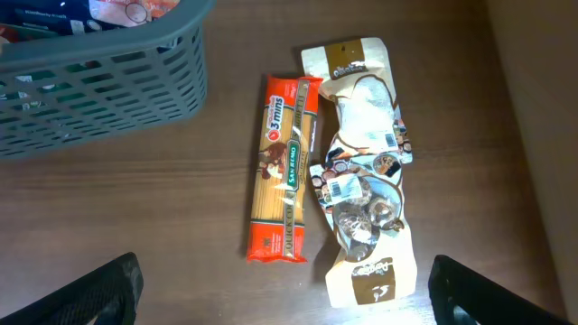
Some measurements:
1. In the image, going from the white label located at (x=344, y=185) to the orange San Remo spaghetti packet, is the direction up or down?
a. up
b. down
a
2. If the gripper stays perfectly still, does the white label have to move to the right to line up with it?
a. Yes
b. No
b
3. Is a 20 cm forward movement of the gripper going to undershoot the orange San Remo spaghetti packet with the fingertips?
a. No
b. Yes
b
